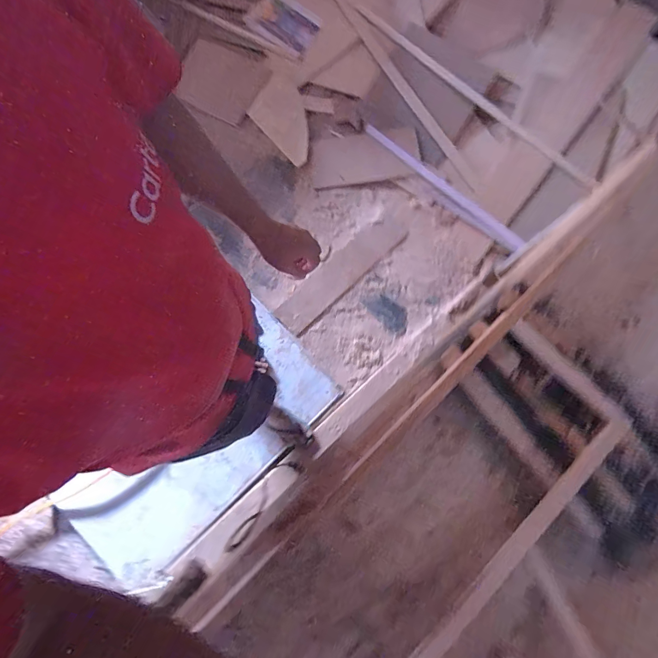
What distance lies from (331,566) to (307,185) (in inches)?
53.09

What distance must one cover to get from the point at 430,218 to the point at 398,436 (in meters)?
1.101

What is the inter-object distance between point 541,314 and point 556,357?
7.4 cm

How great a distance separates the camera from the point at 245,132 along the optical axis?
1.528 m

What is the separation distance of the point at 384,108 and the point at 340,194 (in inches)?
16.91

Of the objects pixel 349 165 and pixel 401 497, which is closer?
pixel 401 497

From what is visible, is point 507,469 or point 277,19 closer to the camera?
point 507,469

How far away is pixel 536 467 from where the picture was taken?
572 millimetres

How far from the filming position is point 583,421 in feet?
1.920

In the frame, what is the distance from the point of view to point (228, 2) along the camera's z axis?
5.223 feet

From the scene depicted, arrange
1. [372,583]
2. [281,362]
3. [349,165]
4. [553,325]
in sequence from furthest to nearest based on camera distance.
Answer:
[349,165] → [281,362] → [553,325] → [372,583]

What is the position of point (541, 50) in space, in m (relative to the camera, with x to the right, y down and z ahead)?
(0.788, -1.037, 1.365)

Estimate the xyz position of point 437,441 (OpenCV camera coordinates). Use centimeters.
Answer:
(17.6, 18.2, 59.4)

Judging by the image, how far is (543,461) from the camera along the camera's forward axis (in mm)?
577

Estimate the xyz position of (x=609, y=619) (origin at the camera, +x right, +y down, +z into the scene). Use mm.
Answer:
(400, 414, 524)

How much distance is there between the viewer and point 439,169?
5.049 feet

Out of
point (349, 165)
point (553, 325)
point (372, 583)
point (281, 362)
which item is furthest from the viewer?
point (349, 165)

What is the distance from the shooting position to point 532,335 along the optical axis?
23.72 inches

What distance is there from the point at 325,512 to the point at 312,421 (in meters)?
0.738

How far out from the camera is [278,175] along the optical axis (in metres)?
1.507

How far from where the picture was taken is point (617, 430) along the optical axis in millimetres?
579

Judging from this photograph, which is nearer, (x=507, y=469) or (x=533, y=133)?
(x=507, y=469)

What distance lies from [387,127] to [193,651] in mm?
1713
